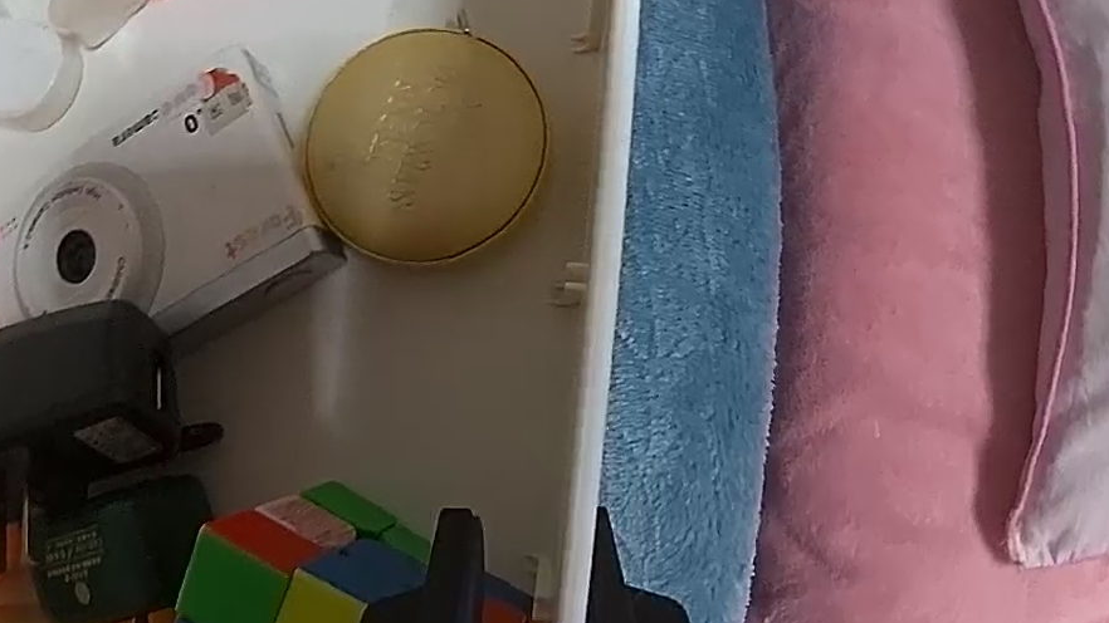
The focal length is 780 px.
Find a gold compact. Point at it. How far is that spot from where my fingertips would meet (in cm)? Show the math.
Where the fingertips would meet: pixel (529, 545), depth ≈ 12.9 cm
Gold compact: pixel (423, 156), depth ≈ 15.7 cm
Forward = object depth - fingertip depth = 15.7 - 12.9 = 2.8 cm
Right of the fingertips ≈ -2.2 cm
Down from the fingertips ≈ -7.3 cm
Straight-line distance = sqrt(forward^2 + right^2 + down^2) = sqrt(2.8^2 + (-2.2)^2 + (-7.3)^2) = 8.1 cm
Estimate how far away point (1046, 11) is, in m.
0.243
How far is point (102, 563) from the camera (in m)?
0.138
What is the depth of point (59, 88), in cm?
18.0
